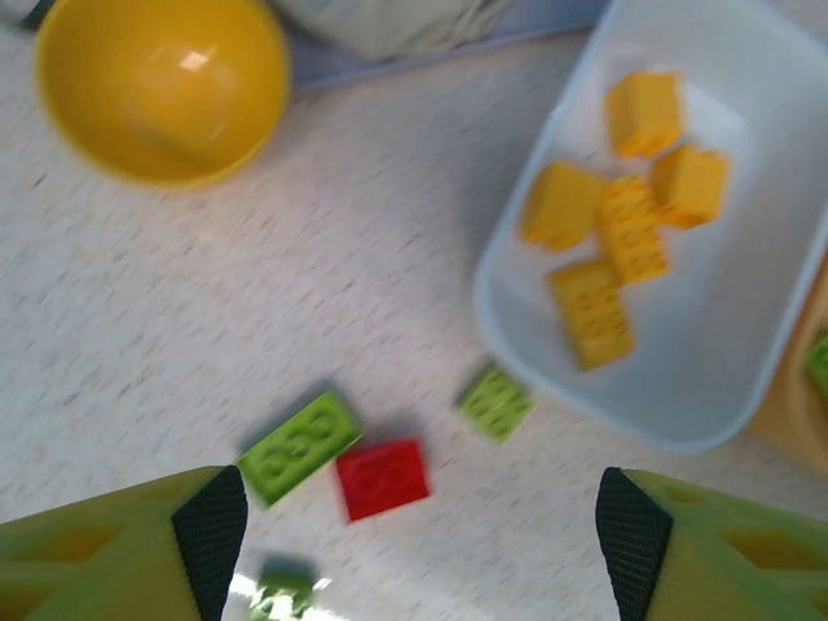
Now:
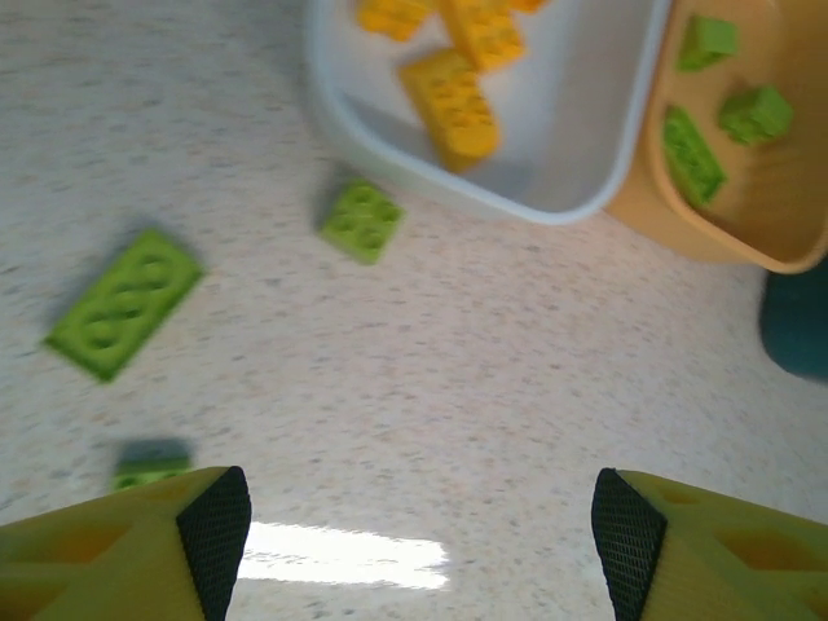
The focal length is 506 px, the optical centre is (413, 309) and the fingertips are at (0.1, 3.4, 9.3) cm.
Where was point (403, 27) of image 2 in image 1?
[559, 244]
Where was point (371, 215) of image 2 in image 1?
[503, 403]
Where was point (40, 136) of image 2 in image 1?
[266, 306]
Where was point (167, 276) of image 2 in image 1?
[330, 428]
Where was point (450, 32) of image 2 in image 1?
[602, 250]
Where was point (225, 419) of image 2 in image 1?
[349, 551]
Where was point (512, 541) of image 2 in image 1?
out of view
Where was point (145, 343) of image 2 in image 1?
[303, 480]
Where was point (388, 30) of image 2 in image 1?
[546, 244]
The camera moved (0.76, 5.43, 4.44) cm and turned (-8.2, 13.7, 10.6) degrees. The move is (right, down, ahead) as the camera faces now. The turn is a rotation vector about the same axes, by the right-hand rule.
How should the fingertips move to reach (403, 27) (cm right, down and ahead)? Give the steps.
Same point in image 1: (559, 244)
Lens distortion: small
With the camera's turn undone = (559, 244) rotated by (8.2, -13.7, -10.6) degrees = (416, 157)
Shift in y = 157 - 27 = 130 px
Pixels from centre = 157 - 309 = -152 px
Depth = (focal length · move down - pixels from centre · move ahead) / shift = (506 · 5.43 - (-152) · 4.44) / 130 = (2747.58 - (-674.88)) / 130 = 3422.46 / 130 = 26.3 cm
Right of the camera ≈ -0.6 cm
Down from the camera ≈ -14.8 cm
From the fingertips = (right, down, depth) - fingertips = (-0.6, -14.8, 26.3) - (0.1, 3.4, 9.3) = (-0.7, -18.2, 17.0) cm
Between the fingers? no
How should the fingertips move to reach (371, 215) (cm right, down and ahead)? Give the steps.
Same point in image 1: (503, 403)
Lens distortion: small
With the camera's turn undone = (503, 403) rotated by (8.2, -13.7, -10.6) degrees = (390, 322)
Shift in y = 322 - 215 = 107 px
Pixels from centre = 322 - 309 = 13 px
Depth = (focal length · move down - pixels from centre · move ahead) / shift = (506 · 5.43 - 13 · 4.44) / 107 = (2747.58 - 57.72) / 107 = 2689.86 / 107 = 25.1 cm
Right of the camera = (x - centre x) · depth / focal length = (371 - 413) · 25.1 / 506 = -2.1 cm
Down from the camera = (y - centre y) · depth / focal length = (215 - 309) · 25.1 / 506 = -4.7 cm
From the fingertips = (right, down, depth) - fingertips = (-2.1, -4.7, 25.1) - (0.1, 3.4, 9.3) = (-2.2, -8.1, 15.8) cm
Between the fingers? no
